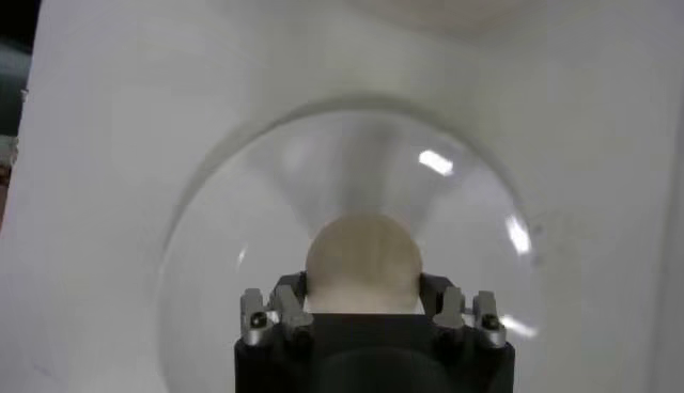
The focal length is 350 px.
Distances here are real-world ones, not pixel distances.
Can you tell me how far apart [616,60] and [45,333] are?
0.595m

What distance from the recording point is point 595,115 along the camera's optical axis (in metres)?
0.368

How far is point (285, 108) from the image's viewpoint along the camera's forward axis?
0.309 meters

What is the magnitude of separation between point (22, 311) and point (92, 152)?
136 millimetres

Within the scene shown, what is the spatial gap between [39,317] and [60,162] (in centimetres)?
12.4

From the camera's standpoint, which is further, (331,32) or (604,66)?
(604,66)

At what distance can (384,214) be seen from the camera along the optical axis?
315 millimetres

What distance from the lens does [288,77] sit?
0.309 metres

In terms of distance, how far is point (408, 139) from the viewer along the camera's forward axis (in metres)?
0.306

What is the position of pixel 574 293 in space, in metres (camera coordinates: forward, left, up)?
(0.366, -0.241, -0.100)

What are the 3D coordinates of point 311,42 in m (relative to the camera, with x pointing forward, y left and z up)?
(0.312, 0.031, 0.139)

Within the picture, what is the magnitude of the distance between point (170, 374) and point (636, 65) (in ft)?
1.808

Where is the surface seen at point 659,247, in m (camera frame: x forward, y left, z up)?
(0.388, -0.351, -0.055)

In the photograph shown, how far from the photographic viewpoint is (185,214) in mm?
280

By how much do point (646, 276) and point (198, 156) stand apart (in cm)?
48.4

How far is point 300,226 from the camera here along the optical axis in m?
0.306

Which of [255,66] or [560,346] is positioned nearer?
[255,66]

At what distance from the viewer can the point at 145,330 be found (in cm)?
28.9

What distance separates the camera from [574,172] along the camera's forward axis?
364 mm

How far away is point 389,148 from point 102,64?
0.246 m

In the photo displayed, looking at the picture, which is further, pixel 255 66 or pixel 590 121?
pixel 590 121
